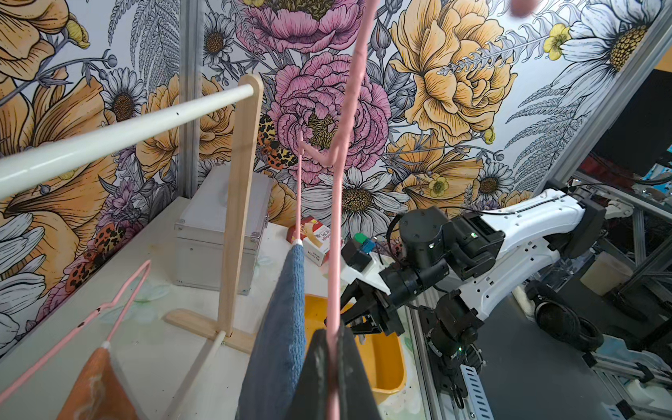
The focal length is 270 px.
Can you tell me whether the spot at pixel (640, 36) or the orange towel near (91, 397) is closer to the camera? Answer: orange towel near (91, 397)
Taking the spot at pixel (42, 111) as the closer one, how much farther is the spot at pixel (483, 125)? (Unit: centimetres) Roughly is fine. Number only. Answer: 34
Judging from the image, how far is the spot at pixel (315, 123) from the orange towel near (91, 397)? (Unit: centimetres) Roughly is fine. Number only. Answer: 64
Find the depth of the spot at pixel (377, 111). (Unit: centimetres) Roughly is fine. Number only. Answer: 71
